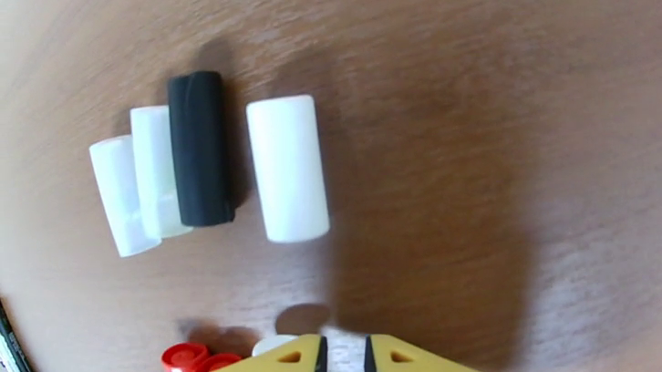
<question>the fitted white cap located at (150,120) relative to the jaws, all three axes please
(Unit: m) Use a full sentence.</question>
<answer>The TCP reaches the fitted white cap located at (150,120) after a tool-frame translation of 0.057m to the left, 0.050m up and 0.028m forward.</answer>
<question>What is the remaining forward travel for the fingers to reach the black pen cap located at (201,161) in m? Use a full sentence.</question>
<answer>Moving straight along its axis, the tool tip reaches the level of the black pen cap located at (201,161) after 0.022m.</answer>
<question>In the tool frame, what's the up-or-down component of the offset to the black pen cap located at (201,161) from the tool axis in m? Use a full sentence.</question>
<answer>The up/down offset of the black pen cap located at (201,161) from the tool axis, in the end effector's frame, is 0.041m up.</answer>
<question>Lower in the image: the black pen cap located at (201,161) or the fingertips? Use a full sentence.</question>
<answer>The fingertips are lower in the image.</answer>
